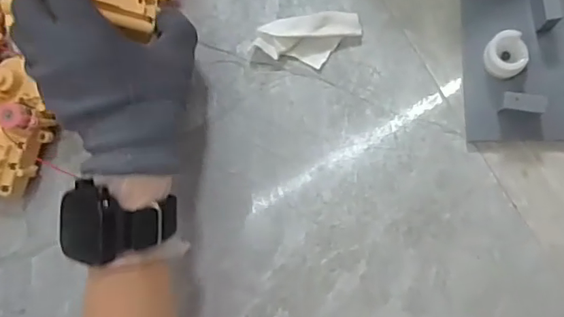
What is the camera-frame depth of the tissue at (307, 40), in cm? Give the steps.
Opposite edges: (254, 47), (362, 28)
Actual size parallel to the image plane ≈ 7.8 cm
Size in pixels = sqrt((362 - 254)^2 + (47 - 28)^2) = 110 px
Focal length ≈ 490 px
Distance = focal length * actual size / size in pixels = 490 * 7.8 / 110 = 34.7 cm
